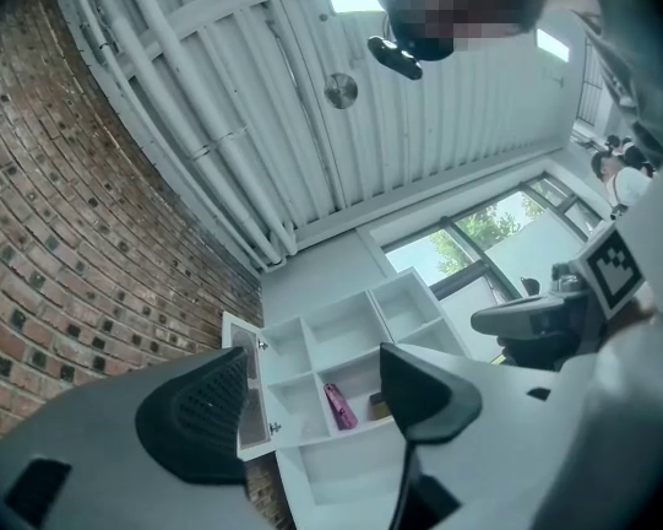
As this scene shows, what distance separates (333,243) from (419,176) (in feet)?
3.868

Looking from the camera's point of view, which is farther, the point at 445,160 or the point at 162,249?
the point at 445,160

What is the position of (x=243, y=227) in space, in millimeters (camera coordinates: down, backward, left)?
(-247, -1123, 579)

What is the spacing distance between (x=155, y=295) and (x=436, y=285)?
6.349 ft

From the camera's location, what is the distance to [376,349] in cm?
82.5

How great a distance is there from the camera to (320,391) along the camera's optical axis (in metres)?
0.762

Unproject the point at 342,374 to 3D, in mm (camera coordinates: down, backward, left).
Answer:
(635, -981, -69)

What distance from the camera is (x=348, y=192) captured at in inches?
65.12

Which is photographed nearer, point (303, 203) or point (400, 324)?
point (400, 324)

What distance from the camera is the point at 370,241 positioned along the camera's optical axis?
1.622 metres

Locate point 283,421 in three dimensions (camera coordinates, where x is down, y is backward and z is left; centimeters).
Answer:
(83.4, -79.2, 24.1)

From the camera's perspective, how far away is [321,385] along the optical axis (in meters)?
0.810

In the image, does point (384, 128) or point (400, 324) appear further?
point (384, 128)

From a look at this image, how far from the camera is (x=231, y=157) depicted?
801 millimetres

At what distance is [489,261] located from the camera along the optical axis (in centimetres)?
147.7

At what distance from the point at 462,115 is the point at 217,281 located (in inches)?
100.85

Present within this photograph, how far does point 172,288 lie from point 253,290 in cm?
80.7

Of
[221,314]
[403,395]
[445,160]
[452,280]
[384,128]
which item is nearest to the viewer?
[403,395]

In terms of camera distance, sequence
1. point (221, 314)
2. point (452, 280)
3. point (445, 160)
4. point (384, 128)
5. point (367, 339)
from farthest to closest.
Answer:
point (445, 160) → point (452, 280) → point (384, 128) → point (367, 339) → point (221, 314)

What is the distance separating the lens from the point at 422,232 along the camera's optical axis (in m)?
1.949

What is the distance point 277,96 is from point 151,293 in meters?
1.311

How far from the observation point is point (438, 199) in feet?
5.716

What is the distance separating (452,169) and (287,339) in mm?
2392
